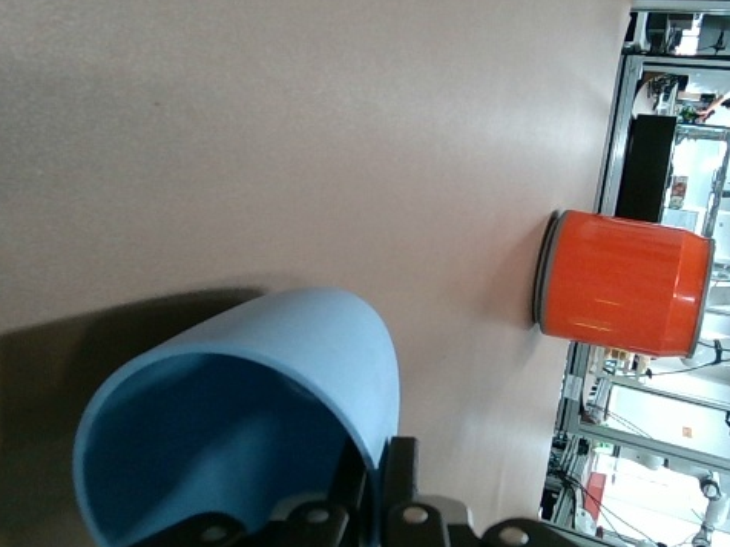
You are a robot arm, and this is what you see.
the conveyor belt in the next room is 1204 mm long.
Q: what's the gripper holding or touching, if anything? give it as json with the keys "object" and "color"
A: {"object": "cup", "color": "light blue"}
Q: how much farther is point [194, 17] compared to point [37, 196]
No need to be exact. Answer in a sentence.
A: The depth gap between point [37, 196] and the farther point [194, 17] is 32 millimeters.
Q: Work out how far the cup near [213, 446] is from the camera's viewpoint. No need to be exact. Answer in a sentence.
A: The camera is separated from the cup near [213, 446] by 195 millimeters.
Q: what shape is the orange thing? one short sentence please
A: it's roughly a cylinder, a bit like a barrel.
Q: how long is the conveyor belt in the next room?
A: 1204 mm
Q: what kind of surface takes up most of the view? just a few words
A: a plain, light tabletop
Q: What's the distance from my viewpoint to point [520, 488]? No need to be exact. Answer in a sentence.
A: The distance between the lens and point [520, 488] is 1003 millimeters.
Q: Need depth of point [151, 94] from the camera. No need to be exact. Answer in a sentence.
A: The distance between the camera and point [151, 94] comes out to 172 millimeters.
